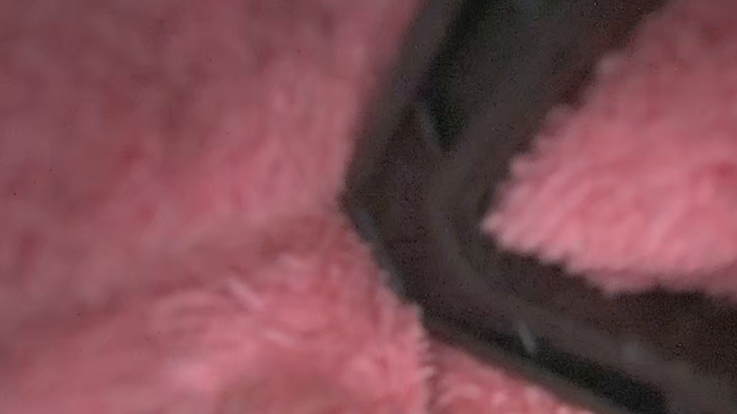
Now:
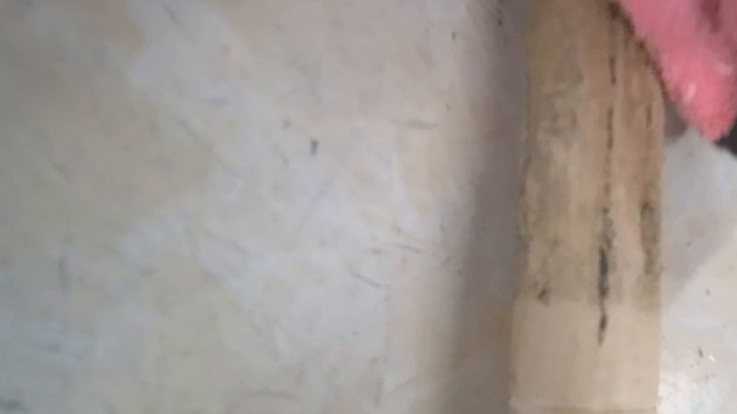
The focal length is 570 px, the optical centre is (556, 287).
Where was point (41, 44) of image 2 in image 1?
out of view
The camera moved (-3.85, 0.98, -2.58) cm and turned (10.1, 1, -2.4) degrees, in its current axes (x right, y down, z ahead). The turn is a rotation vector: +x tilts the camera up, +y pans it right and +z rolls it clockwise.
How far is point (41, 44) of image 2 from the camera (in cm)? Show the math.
Match in image 1: out of view, so can't triangulate
Estimated depth ≈ 7.0 cm
